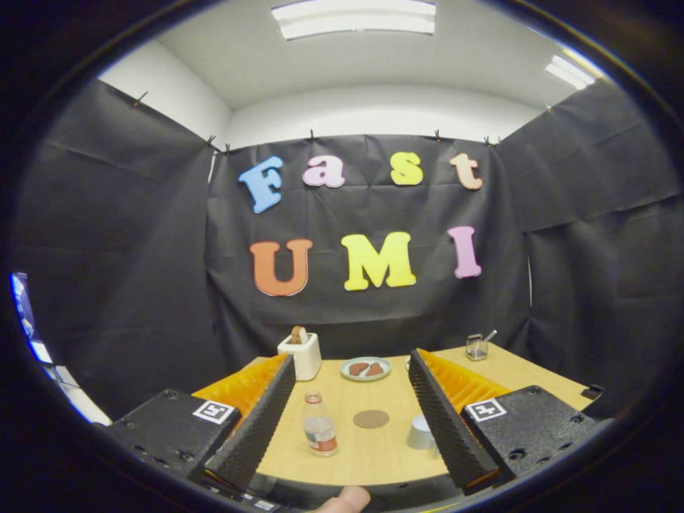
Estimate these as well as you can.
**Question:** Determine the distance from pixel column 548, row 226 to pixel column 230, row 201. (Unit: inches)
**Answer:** 69.9 in

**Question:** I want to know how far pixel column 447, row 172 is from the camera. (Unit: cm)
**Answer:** 119.6 cm

